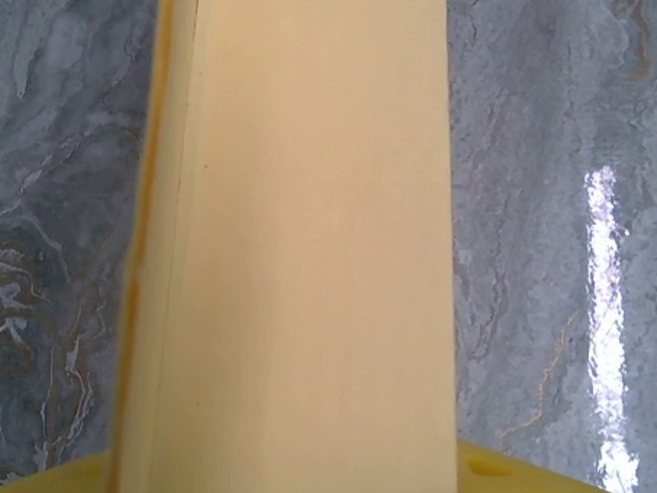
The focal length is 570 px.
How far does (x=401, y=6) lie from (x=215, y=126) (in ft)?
0.11

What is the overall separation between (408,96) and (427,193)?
15mm

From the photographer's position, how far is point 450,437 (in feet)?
0.23

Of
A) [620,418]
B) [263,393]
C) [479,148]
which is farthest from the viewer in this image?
[479,148]

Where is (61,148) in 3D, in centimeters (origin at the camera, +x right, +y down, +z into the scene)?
(-9.5, -3.5, 19.6)

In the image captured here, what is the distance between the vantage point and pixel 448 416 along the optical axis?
0.07 m

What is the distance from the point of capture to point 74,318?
0.18 m

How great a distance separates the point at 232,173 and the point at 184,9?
26 millimetres

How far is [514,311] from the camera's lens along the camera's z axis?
0.18 metres

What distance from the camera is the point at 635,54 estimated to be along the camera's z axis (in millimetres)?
202

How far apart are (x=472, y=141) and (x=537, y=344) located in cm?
6.9

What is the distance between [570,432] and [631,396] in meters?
0.02

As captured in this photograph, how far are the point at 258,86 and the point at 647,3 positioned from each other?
0.19 m

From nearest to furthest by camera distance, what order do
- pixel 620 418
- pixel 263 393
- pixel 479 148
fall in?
pixel 263 393 < pixel 620 418 < pixel 479 148

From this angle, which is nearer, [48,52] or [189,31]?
[189,31]

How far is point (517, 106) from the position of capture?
0.20 meters

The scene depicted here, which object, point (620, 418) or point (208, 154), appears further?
point (620, 418)

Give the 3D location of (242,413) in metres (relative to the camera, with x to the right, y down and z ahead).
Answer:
(-0.010, 0.020, 0.067)

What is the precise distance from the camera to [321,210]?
7.5 centimetres

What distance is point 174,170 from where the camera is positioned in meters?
0.07

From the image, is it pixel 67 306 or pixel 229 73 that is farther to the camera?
pixel 67 306

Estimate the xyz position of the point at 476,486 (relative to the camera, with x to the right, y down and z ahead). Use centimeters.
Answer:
(1.9, 3.1, 7.3)

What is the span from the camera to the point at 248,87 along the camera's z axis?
0.08 metres
